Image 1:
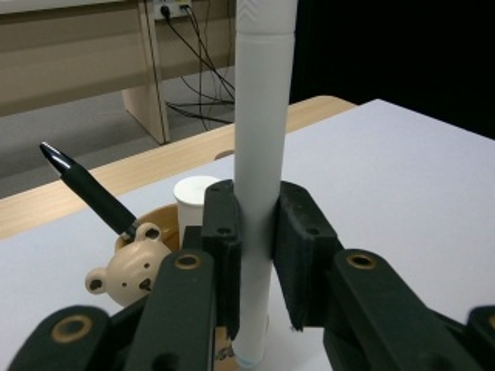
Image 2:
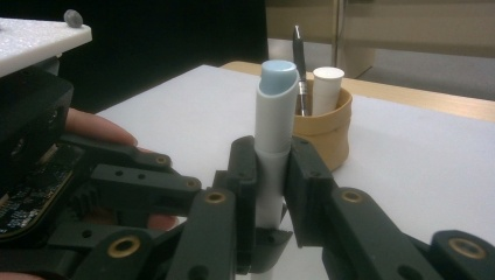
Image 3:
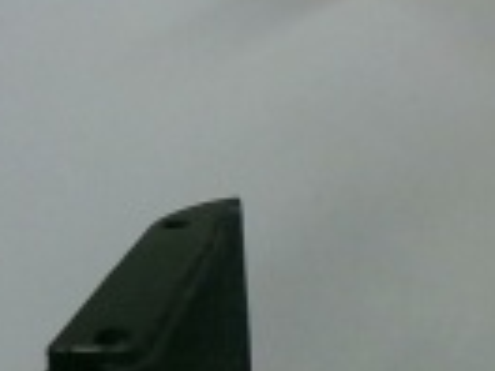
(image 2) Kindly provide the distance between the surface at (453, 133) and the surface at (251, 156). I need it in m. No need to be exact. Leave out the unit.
0.3
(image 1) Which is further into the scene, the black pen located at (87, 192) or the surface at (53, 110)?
surface at (53, 110)
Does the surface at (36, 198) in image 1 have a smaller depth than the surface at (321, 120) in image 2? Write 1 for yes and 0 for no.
0
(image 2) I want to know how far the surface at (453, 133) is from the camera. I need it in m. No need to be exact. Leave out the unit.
0.3
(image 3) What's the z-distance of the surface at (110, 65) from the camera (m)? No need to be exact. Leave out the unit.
0.2
